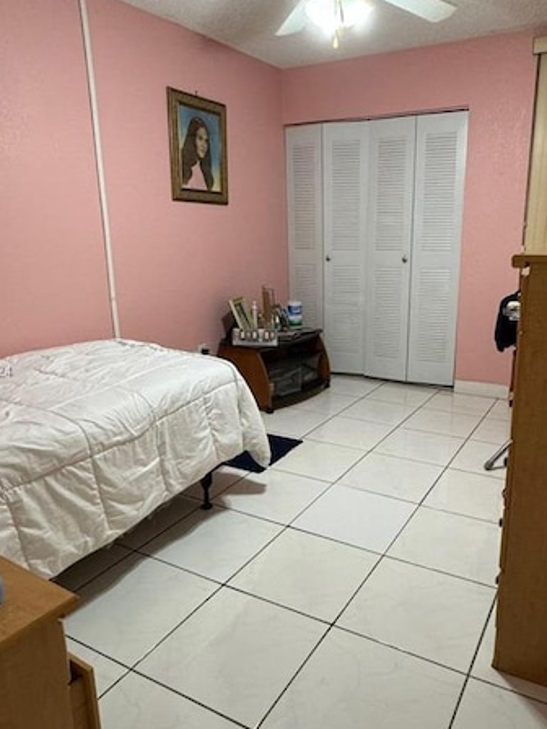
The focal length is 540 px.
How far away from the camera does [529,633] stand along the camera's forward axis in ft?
4.87

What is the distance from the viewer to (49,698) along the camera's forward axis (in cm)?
104

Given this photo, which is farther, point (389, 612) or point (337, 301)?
point (337, 301)

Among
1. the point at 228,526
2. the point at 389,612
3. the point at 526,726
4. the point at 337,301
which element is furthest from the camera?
the point at 337,301

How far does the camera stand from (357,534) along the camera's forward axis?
2.28 m

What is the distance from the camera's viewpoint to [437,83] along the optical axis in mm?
3673

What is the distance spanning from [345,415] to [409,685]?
7.40 feet

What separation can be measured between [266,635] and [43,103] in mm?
2692

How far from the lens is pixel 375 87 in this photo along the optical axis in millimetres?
3930

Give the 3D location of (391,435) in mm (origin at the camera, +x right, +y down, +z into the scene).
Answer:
(760, 444, 3327)

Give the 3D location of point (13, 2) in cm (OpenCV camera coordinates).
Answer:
(-119, -169, 266)

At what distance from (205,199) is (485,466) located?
254 centimetres

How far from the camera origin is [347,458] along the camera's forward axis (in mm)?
3024

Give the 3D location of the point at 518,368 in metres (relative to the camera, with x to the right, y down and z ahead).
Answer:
(0.66, 0.01, 1.38)

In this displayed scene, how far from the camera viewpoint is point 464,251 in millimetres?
3828

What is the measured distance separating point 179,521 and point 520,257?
6.04ft

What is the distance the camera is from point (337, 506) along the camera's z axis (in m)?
2.51

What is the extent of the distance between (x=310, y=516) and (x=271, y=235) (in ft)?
8.77

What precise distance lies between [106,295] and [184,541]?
1627 millimetres

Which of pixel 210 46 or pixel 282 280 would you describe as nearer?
pixel 210 46

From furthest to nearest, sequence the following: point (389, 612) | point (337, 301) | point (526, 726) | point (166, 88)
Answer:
1. point (337, 301)
2. point (166, 88)
3. point (389, 612)
4. point (526, 726)

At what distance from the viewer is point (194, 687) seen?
1.58 m

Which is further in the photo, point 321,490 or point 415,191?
point 415,191
